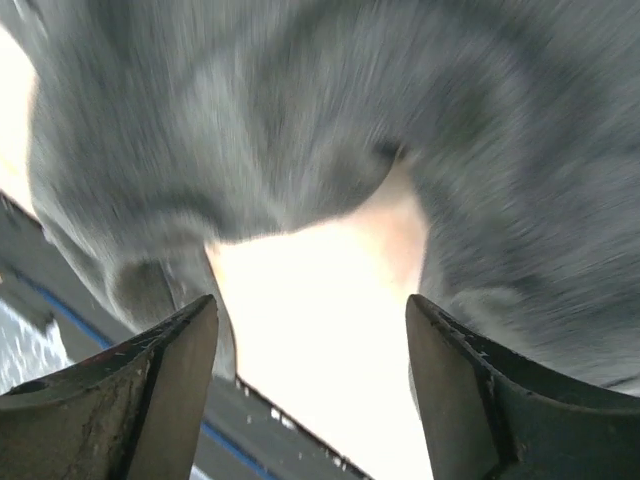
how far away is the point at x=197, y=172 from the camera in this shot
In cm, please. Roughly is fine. ~21 centimetres
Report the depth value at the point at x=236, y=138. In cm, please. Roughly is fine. ~19 centimetres
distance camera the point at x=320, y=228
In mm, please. ~193 millimetres
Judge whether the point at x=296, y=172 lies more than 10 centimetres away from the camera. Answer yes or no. yes
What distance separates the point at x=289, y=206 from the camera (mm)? ~187 millimetres
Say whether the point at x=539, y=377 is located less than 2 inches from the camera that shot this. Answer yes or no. no
